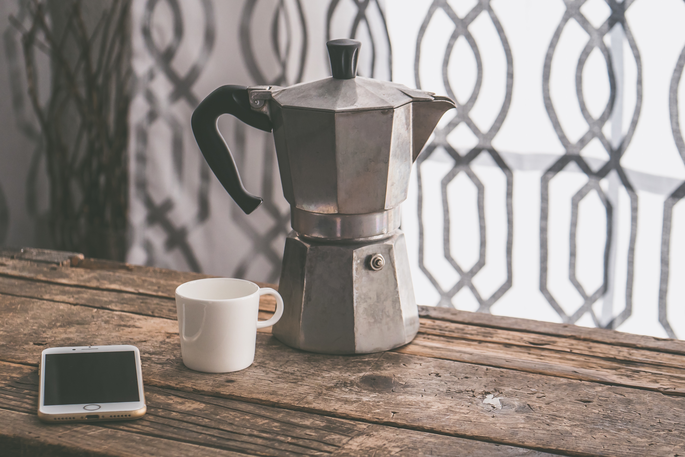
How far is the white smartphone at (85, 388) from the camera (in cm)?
103.5
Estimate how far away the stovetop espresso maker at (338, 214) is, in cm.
110.6
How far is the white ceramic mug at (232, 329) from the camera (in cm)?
107.4
